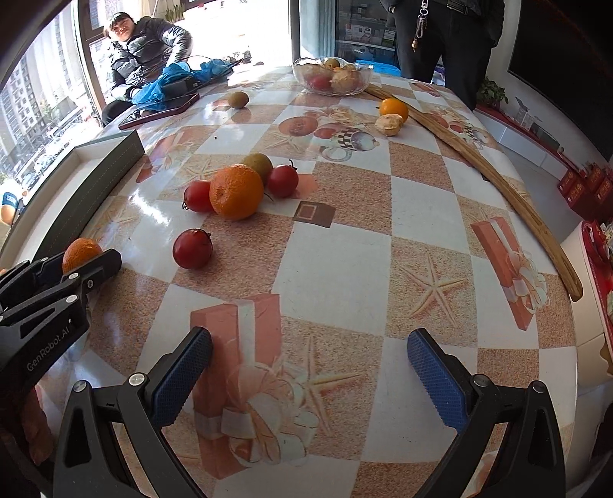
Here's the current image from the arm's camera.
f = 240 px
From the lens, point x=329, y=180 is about 173 mm away.
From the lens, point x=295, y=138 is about 210 mm away.
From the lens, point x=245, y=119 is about 238 mm away.
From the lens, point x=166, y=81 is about 297 mm away.
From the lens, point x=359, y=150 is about 198 mm away.
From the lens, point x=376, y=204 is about 161 mm away.
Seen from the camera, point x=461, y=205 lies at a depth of 165 mm.
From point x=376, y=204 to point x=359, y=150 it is 72 mm.
